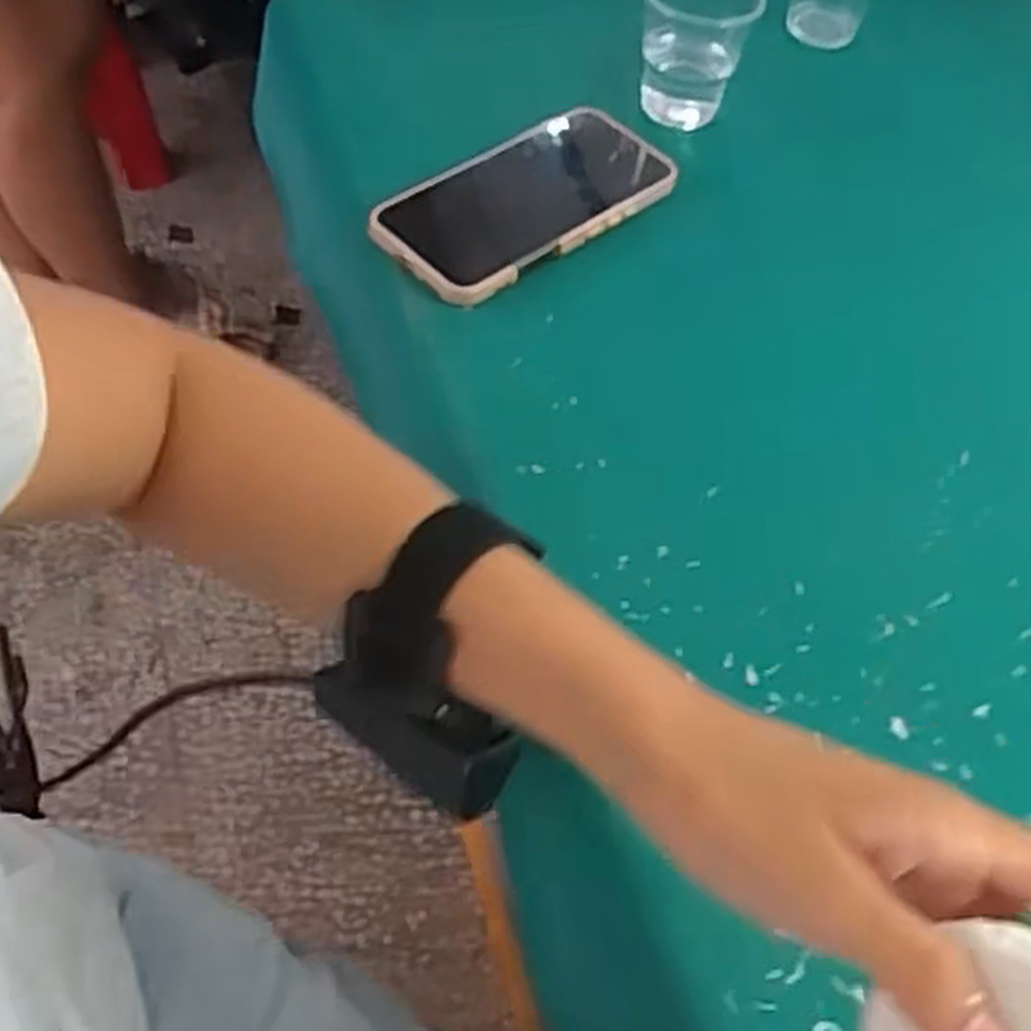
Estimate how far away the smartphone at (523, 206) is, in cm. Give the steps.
Edges: (404, 268), (643, 139)
Actual size parallel to the image plane ≈ 14.5 cm
Size in pixels = √((643 − 404)² + (268 − 139)²) = 272 px
Focal length ≈ 1070 px
Distance from the camera = focal length × actual size / size in pixels = 1070 × 14.5 / 272 = 57.0 cm
